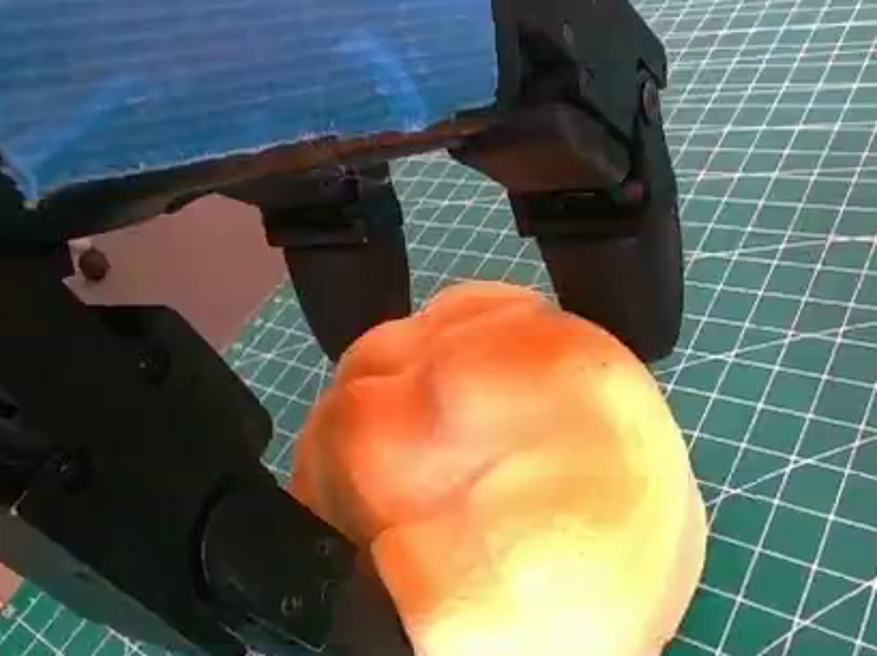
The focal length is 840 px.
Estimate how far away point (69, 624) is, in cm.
19.5
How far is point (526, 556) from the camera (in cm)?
11.1
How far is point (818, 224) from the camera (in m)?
0.20
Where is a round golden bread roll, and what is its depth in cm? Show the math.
Pixel: (489, 444)
Edges: (379, 574), (674, 421)
Size in pixels = √((674 − 379)² + (574 − 421)²) = 332 px
True size ≈ 4.9 cm
Distance = focal length × true size ÷ size in pixels = 840 × 4.9 ÷ 332 = 12.4 cm
